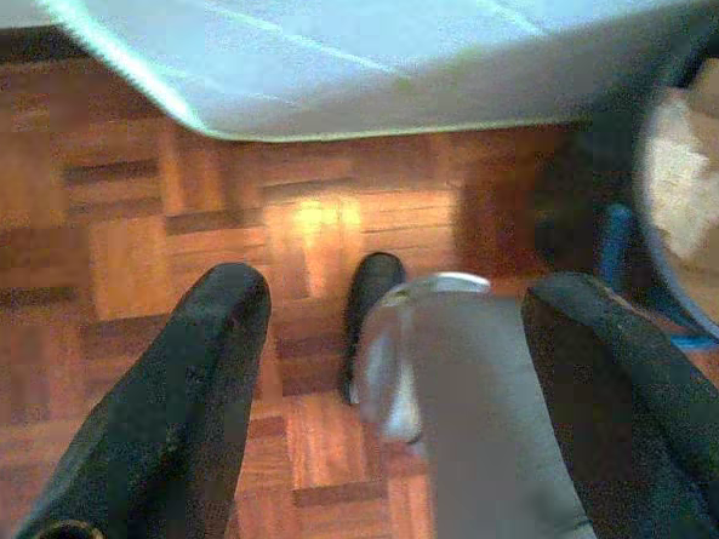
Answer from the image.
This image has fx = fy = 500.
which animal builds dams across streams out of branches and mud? beavers build dams out of branches and mud.
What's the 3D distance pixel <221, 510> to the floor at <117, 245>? Estimated: 25.7 inches.
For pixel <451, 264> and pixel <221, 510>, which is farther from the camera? Pixel <451, 264> is more distant.
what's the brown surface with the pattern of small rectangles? it's a wooden parquet floor.
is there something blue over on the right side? yes, there's a bit of something blue on the right.
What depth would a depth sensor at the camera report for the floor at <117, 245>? Estimated at 25.5 inches.
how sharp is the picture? blurry and grainy
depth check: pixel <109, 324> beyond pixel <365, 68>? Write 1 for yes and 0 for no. 1
